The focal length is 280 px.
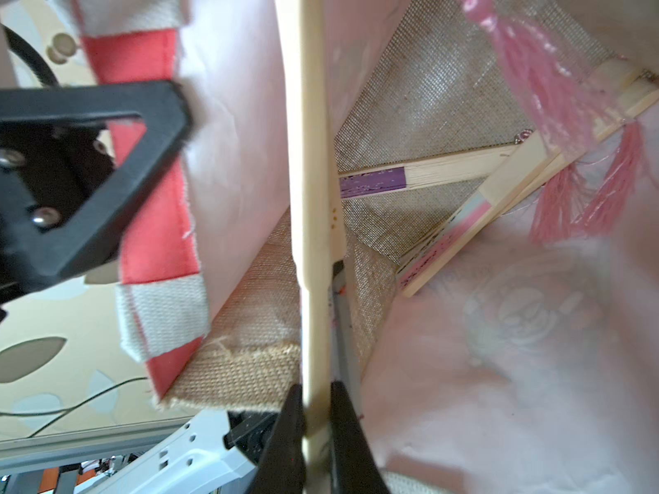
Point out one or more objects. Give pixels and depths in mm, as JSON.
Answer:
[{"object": "purple-papered fan", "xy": [373, 181], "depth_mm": 252}, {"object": "pink-papered fan", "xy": [451, 239], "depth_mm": 246}]

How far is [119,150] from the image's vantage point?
9.3 cm

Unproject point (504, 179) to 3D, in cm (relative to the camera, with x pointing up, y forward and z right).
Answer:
(4.8, 22.3, 13.4)

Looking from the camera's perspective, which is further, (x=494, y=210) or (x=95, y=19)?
(x=494, y=210)

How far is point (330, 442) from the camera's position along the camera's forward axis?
77 mm

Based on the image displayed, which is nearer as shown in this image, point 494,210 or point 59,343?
point 494,210

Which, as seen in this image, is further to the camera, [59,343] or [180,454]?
[59,343]

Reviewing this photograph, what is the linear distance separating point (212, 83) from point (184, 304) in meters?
0.08

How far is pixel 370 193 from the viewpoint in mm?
258

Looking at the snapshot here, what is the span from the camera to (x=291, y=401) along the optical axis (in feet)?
0.28

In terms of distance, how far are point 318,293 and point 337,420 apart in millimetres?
33

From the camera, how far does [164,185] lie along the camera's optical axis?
9.8cm

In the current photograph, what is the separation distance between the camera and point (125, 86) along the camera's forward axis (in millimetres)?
82

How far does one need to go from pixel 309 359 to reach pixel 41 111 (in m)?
0.12

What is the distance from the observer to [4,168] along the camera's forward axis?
0.09 metres

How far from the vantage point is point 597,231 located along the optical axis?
190mm

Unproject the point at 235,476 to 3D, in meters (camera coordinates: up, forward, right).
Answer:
(-0.203, 0.259, -0.090)
